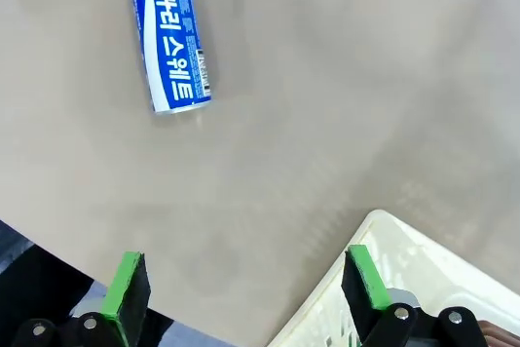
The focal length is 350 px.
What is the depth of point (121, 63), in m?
0.319
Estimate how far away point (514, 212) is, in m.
0.360
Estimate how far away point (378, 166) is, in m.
0.345
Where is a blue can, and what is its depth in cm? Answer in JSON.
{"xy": [170, 35], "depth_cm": 26.5}
